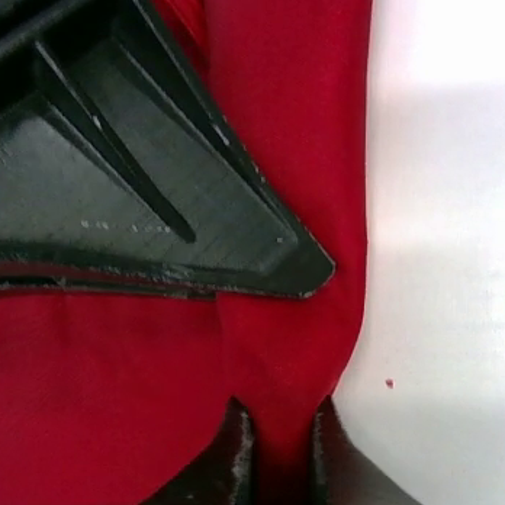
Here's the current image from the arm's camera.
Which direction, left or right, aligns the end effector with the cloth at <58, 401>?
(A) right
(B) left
B

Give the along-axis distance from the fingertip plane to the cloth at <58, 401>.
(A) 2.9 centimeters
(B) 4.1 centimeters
A

